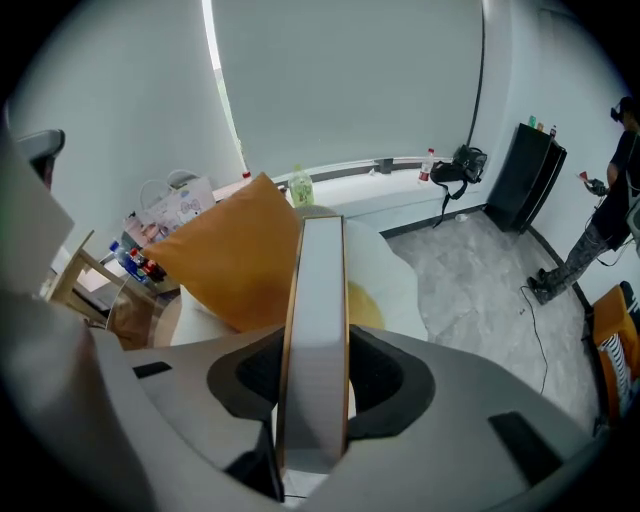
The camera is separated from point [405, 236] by 101.8 centimeters.
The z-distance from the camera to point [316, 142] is 65.1 centimeters.
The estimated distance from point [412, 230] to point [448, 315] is 64.2 centimeters.
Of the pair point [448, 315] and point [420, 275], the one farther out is point [420, 275].
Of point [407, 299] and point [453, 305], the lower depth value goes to point [407, 299].
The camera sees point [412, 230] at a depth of 104.0 centimeters.
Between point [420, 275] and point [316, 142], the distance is 93.5 centimeters.
